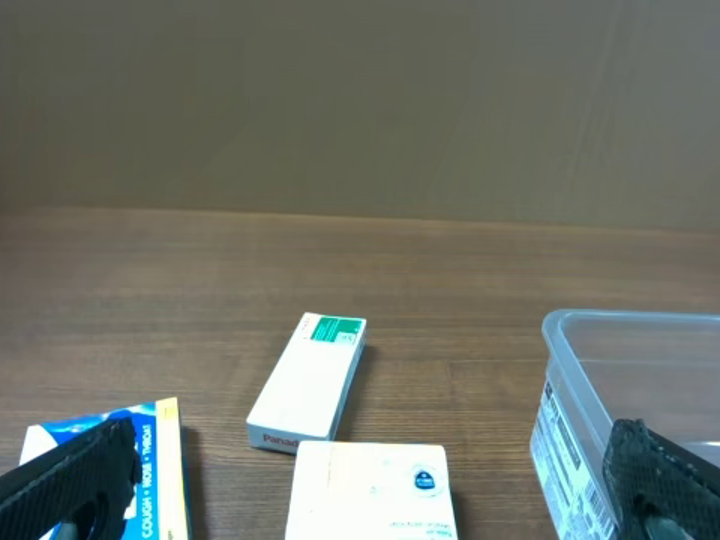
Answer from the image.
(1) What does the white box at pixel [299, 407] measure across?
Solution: Around 5.2 centimetres.
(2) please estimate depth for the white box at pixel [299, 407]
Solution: Around 30.0 centimetres.
